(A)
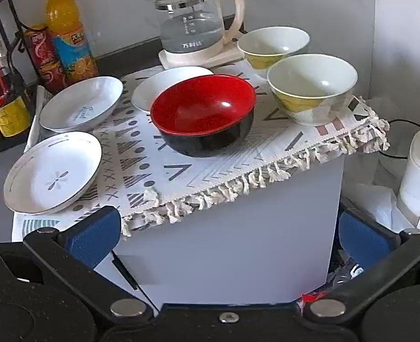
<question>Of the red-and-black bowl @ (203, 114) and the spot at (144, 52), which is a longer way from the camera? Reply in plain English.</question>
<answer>Out of the red-and-black bowl @ (203, 114) and the spot at (144, 52), the one further from the camera is the spot at (144, 52).</answer>
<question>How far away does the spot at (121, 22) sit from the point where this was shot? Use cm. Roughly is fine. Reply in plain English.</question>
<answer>In camera coordinates, the spot at (121, 22) has a depth of 79 centimeters.</answer>
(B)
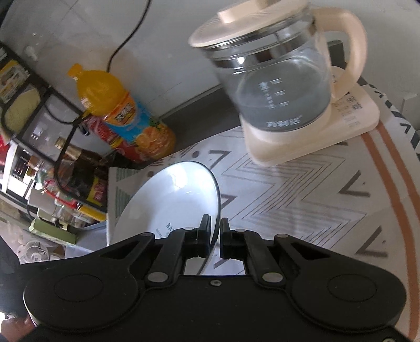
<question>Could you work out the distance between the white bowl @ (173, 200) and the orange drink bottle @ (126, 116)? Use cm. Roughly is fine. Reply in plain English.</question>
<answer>The straight-line distance between the white bowl @ (173, 200) and the orange drink bottle @ (126, 116) is 22 centimeters.</answer>
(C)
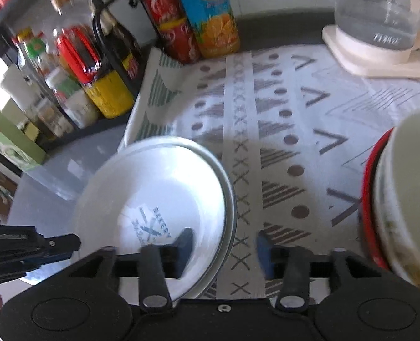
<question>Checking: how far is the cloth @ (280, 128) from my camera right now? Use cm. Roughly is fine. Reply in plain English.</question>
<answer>Seen from the camera, the cloth @ (280, 128) lies at a depth of 27 centimeters.</answer>
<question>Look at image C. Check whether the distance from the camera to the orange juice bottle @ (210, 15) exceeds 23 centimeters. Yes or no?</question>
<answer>Yes</answer>
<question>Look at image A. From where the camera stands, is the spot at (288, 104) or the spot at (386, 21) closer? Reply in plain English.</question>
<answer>Between the spot at (288, 104) and the spot at (386, 21), the one that comes first in depth is the spot at (288, 104).</answer>
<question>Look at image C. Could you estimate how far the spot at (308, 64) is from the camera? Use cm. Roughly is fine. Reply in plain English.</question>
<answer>The z-distance from the camera to the spot at (308, 64) is 32 centimeters.</answer>
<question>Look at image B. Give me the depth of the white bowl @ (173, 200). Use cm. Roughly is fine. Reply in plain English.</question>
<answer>Measured from the camera, the white bowl @ (173, 200) is 19 centimeters away.</answer>
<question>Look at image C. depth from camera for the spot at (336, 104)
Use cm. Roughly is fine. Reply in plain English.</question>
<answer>The distance from the camera to the spot at (336, 104) comes out to 27 centimeters.</answer>
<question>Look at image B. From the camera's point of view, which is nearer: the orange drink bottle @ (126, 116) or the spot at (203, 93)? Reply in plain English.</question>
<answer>Depth-wise, of the orange drink bottle @ (126, 116) and the spot at (203, 93), the nearer is the orange drink bottle @ (126, 116).</answer>
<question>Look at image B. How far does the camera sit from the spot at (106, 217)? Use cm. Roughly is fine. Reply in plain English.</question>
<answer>Along the camera's viewing axis, the spot at (106, 217) is 40 centimeters out.</answer>
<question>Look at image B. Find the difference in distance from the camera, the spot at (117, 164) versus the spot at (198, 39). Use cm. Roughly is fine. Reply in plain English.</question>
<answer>Relative to the camera, the spot at (117, 164) is deeper than the spot at (198, 39) by 27 centimeters.</answer>
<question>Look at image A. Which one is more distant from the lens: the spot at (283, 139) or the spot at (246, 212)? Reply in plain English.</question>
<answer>Between the spot at (283, 139) and the spot at (246, 212), the object deeper in the scene is the spot at (246, 212).</answer>
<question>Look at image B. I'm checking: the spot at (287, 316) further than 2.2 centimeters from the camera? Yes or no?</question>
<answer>Yes</answer>
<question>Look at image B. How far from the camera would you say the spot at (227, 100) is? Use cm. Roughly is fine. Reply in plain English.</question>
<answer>The camera is separated from the spot at (227, 100) by 38 centimeters.</answer>
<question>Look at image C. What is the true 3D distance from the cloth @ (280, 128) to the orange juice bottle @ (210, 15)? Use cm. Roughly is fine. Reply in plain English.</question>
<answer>From the cloth @ (280, 128) to the orange juice bottle @ (210, 15) it is 23 centimeters.</answer>
